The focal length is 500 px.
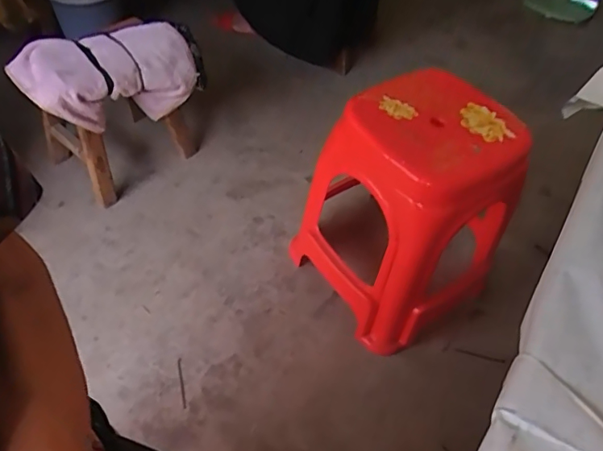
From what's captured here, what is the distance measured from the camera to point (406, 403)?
102.0cm

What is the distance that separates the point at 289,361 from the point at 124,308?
0.40 metres

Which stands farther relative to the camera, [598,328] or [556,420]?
[598,328]

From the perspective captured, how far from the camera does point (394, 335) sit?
109.2cm

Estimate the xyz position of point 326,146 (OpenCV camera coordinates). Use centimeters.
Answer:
(5.4, -16.9, 106.4)

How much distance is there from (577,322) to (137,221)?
1.08 meters

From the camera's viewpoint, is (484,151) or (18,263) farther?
(484,151)

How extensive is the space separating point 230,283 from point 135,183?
17.03 inches

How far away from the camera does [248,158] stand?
1587 mm

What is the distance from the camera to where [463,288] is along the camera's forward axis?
3.784 feet

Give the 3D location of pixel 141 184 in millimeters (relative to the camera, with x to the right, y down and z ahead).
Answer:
(-446, -116, 1396)

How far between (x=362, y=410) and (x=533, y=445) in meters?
0.60

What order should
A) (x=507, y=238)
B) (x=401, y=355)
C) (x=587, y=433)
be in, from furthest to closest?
(x=507, y=238) → (x=401, y=355) → (x=587, y=433)

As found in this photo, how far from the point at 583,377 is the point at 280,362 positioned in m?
0.69

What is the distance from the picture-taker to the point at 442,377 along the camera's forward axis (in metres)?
1.07

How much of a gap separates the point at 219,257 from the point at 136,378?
0.36 m

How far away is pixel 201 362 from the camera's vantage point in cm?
106.7

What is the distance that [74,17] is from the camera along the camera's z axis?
1.61 m

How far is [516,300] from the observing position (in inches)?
46.45

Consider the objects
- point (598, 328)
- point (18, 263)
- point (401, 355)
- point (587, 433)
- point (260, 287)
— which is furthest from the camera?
point (260, 287)

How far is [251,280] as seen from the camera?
124.1 cm

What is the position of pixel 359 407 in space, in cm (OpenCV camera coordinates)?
(11.8, 36.6, 100.8)
